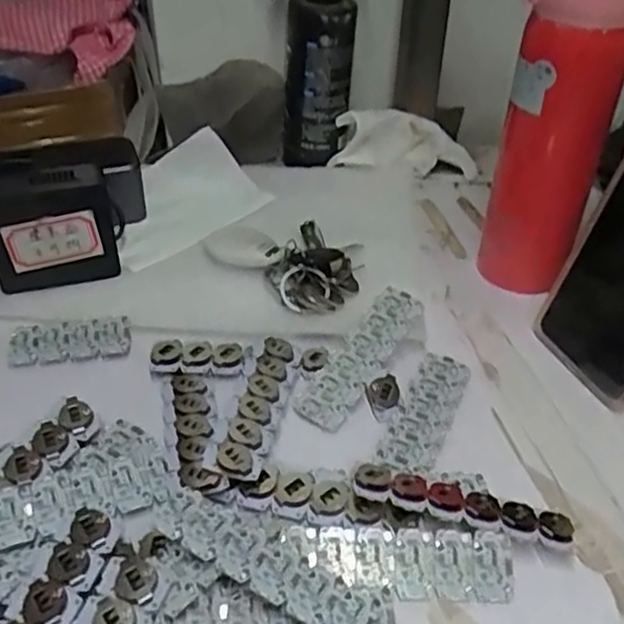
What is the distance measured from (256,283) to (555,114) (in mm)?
222

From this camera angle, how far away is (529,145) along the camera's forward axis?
1.479 ft

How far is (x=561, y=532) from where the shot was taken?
342 mm

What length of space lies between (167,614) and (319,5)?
1.522ft

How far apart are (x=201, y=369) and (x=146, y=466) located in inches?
2.93

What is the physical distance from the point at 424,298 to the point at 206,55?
38.9 cm

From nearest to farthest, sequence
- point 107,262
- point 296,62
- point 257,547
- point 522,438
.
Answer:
point 257,547, point 522,438, point 107,262, point 296,62

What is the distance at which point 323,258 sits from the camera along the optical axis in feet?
1.559

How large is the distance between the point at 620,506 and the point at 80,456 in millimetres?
284

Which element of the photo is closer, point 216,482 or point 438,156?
point 216,482

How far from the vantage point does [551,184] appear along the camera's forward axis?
462mm

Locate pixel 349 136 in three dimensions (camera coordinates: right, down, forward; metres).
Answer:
(0.033, -0.155, 0.607)

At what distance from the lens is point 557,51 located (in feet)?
1.324

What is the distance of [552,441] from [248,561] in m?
0.190

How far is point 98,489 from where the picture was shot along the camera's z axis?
0.350m

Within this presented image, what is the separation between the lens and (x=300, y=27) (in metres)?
0.567

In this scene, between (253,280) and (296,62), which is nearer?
(253,280)

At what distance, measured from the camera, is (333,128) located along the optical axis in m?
0.602

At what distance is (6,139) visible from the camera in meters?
0.590

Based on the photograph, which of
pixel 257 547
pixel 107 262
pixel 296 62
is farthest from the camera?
pixel 296 62

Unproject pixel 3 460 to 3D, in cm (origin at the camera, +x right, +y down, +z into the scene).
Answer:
(-15.8, 7.6, 36.4)

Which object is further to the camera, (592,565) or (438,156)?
(438,156)

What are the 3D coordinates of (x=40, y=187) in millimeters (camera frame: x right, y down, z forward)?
(-173, -79, 443)
